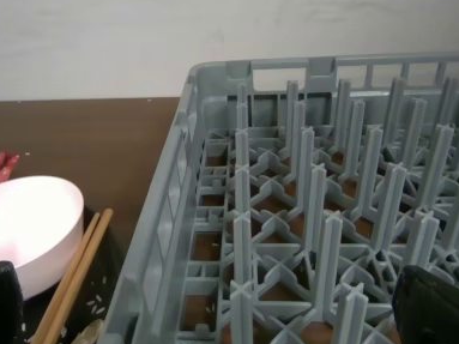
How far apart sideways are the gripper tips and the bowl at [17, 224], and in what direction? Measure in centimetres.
The lateral move that lines the hand up with the bowl at [17, 224] is 17.1 cm to the left.
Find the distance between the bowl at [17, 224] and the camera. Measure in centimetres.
The z-distance from the camera to the bowl at [17, 224] is 35.7 cm.
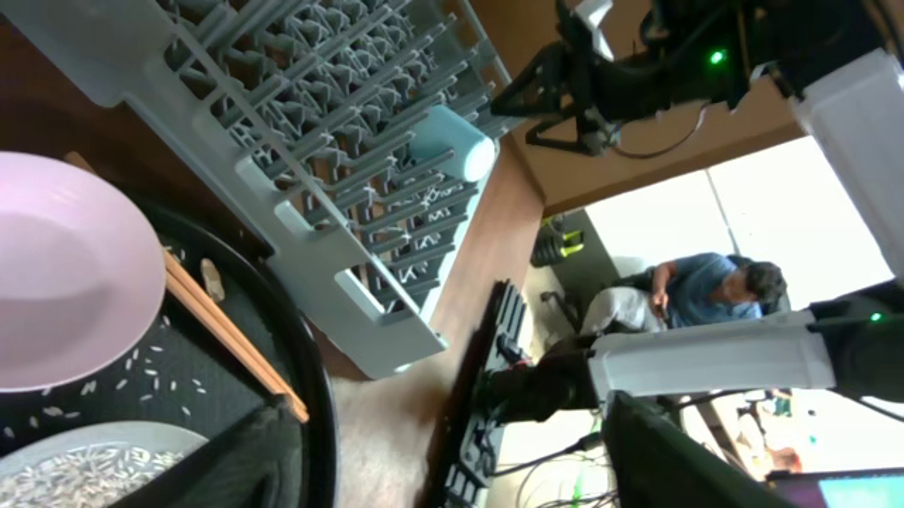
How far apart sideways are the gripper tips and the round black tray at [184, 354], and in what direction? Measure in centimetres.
The lateral move that lines the hand up with the round black tray is 18.5 cm to the left.
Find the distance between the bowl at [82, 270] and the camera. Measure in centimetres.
The z-distance from the camera to the bowl at [82, 270] is 27.4 cm.
